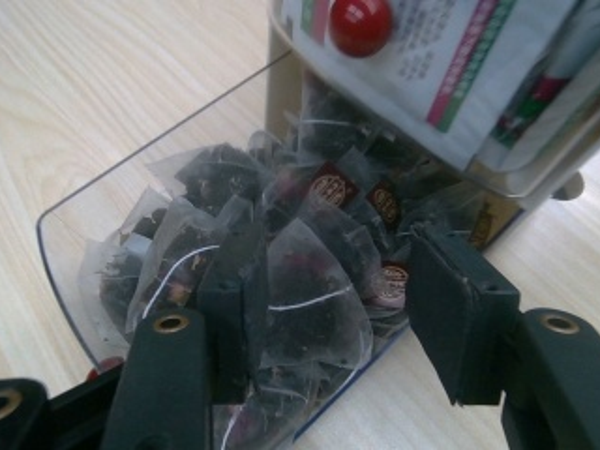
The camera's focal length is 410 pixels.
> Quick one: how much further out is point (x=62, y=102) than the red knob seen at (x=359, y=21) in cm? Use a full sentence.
Relative to the camera, point (x=62, y=102) is deeper than the red knob seen at (x=359, y=21) by 16.7 centimetres.
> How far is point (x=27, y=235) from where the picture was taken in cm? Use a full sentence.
The depth at point (x=27, y=235) is 21.5 centimetres.
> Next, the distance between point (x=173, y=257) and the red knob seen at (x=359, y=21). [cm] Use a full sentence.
The actual distance between point (x=173, y=257) and the red knob seen at (x=359, y=21) is close to 9.1 centimetres.
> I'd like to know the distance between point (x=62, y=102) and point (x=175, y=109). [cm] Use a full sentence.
Point (x=62, y=102) and point (x=175, y=109) sit about 7.4 centimetres from each other.
